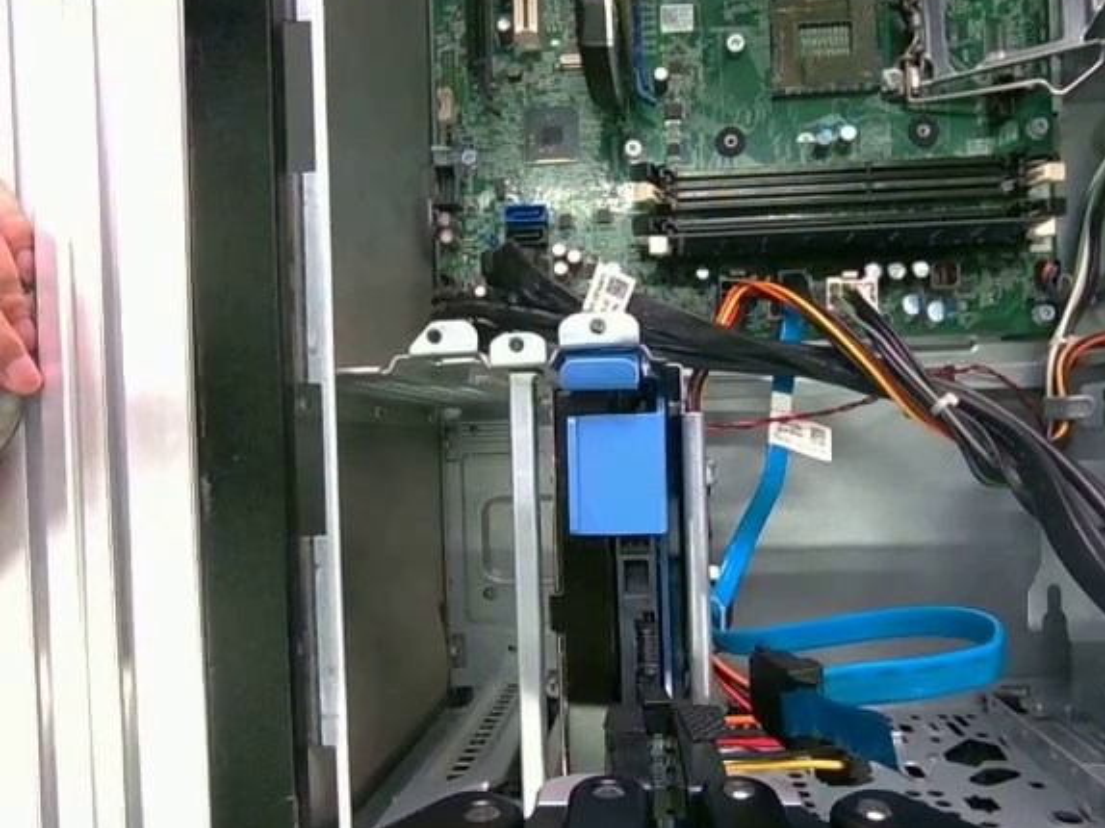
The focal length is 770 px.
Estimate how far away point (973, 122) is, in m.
0.296
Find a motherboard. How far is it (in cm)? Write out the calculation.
Location: (826, 91)
Endpoints: (434, 155), (1053, 155)
Span in pixels = 1053 - 434 = 619 px
Physical span ≈ 24.0 cm
Depth = focal length × physical span / span in pixels = 770 × 24.0 / 619 = 29.9 cm
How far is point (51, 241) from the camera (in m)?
0.345
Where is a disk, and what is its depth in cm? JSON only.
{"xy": [647, 638], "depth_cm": 17.1}
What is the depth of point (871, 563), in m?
0.317
